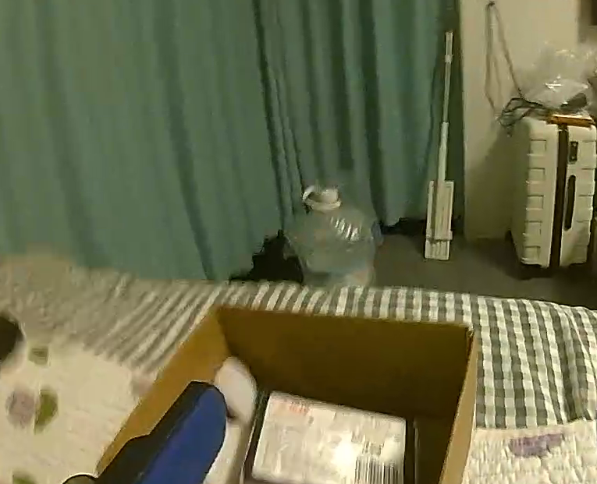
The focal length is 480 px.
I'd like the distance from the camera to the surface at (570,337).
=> About 16.5 inches.
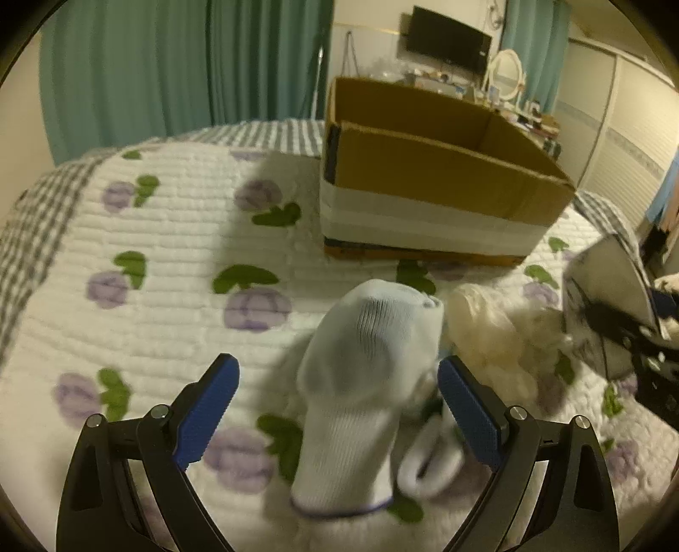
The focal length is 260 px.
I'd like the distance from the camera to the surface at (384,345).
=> About 3.9 inches.
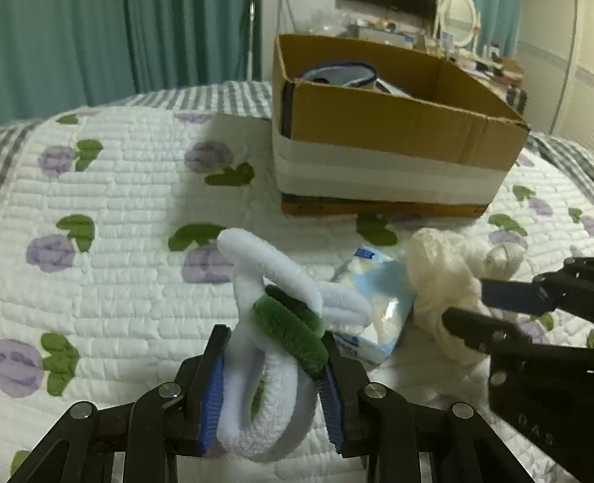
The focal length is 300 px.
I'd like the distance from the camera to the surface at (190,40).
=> About 63.6 inches.
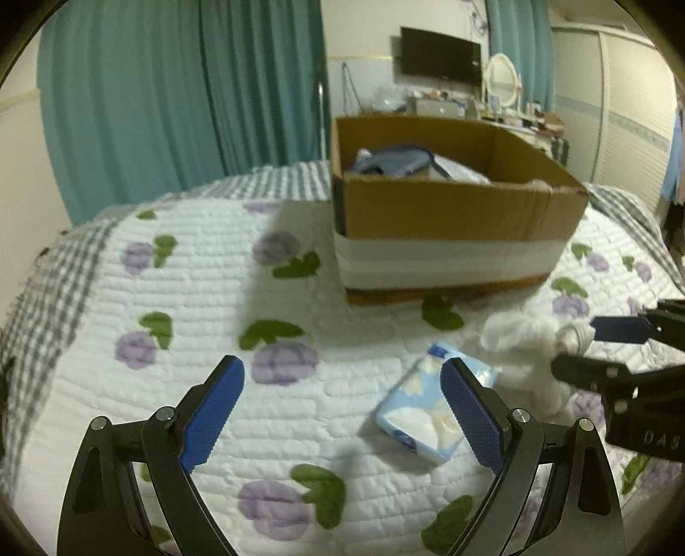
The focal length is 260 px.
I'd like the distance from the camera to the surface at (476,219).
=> About 5.9 inches.
